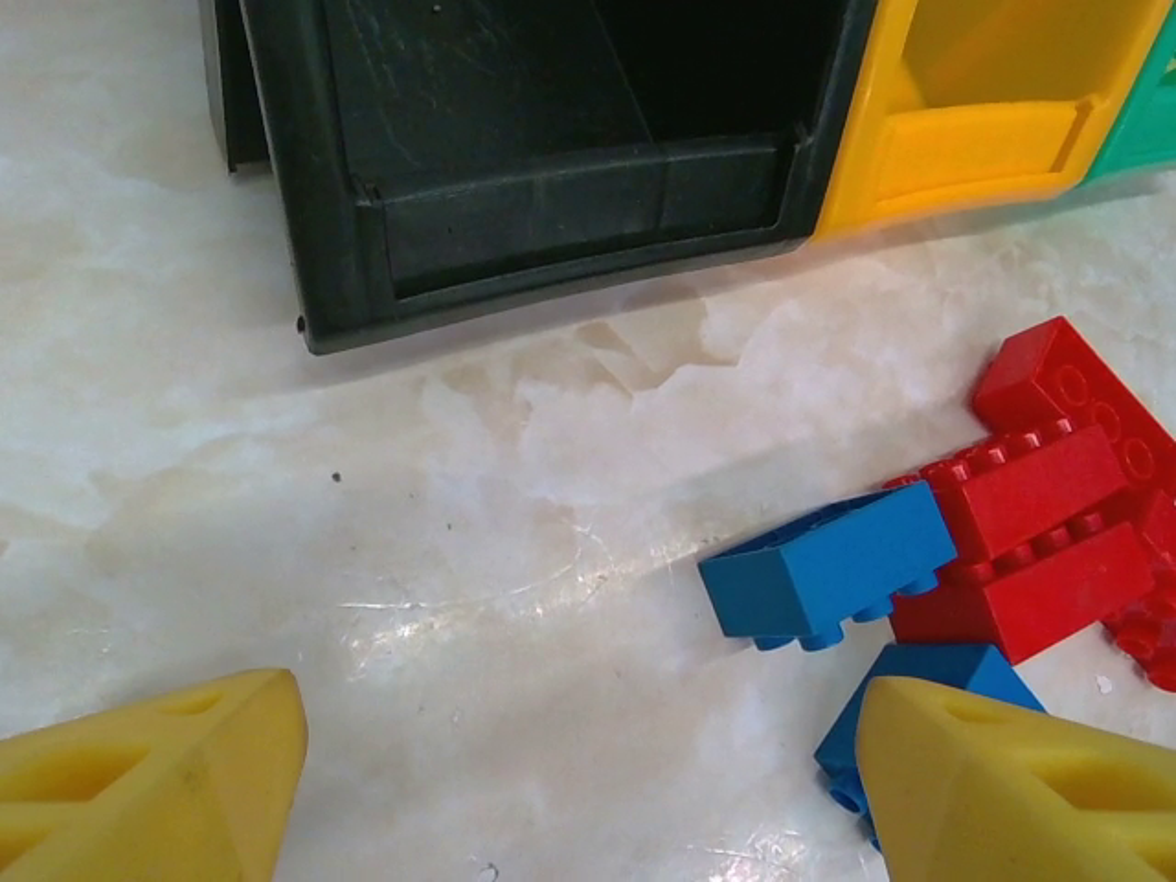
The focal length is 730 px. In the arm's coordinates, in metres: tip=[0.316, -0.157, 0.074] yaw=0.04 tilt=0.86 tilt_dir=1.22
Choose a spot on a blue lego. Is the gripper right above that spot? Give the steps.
Blue lego: at (831, 568)
Going straight down, the gripper lands at: (459, 702)
Error right in the image ≈ 0.069 m
Error up in the image ≈ 0.027 m
Image right, in the arm's axes = (cos(yaw), sin(yaw)) = (cos(0.04), sin(0.04)) = (0.999, 0.040)
Image up, in the arm's axes = (-sin(yaw), cos(yaw)) = (-0.040, 0.999)
Move = error right * image right + error up * image up = 0.069 * (0.999, 0.040) + 0.027 * (-0.040, 0.999) = (0.068, 0.030) m
Target = tip + move = (0.316, -0.157) + (0.068, 0.030) = (0.384, -0.127) m
Length of the move = sqrt(0.068^2 + 0.030^2) = 0.074 m
Lined up (within 0.02 m)? 0.074 >= 0.02, so no
